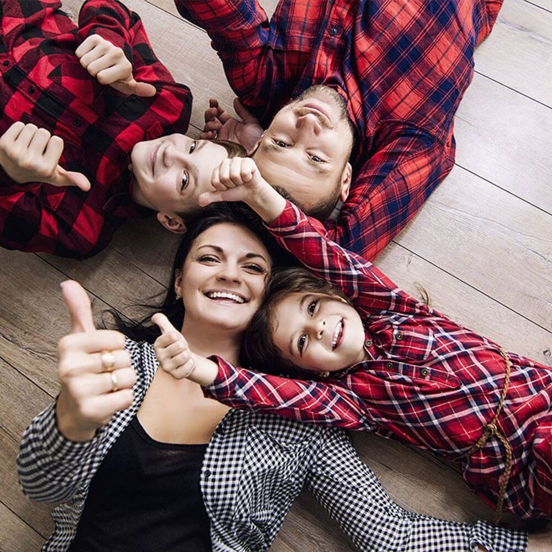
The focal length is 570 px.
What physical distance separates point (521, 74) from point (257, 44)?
643mm

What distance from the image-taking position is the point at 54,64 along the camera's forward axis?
1.22m

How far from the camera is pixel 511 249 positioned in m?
1.31

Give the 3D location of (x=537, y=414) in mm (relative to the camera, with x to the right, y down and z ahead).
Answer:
(501, 264, 1092)

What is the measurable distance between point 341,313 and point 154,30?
90 cm

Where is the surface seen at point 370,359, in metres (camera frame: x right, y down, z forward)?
(0.19, 0.17, 1.18)

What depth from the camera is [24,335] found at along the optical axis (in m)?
1.32

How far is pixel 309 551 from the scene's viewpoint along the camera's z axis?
1.21m

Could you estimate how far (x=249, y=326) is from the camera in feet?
3.71

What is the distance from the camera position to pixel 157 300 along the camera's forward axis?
52.2 inches

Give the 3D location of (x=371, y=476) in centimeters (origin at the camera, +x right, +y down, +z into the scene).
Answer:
(20, 41, 117)

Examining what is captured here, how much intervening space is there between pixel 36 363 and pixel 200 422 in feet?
1.49

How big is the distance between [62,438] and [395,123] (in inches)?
36.7

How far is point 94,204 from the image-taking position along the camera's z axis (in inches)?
48.8

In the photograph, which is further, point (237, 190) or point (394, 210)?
point (394, 210)

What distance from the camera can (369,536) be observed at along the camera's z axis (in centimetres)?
110

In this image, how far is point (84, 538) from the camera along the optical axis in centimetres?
106

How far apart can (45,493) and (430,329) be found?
0.76 metres

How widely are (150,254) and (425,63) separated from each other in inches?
30.0

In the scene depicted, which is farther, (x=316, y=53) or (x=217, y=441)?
(x=316, y=53)
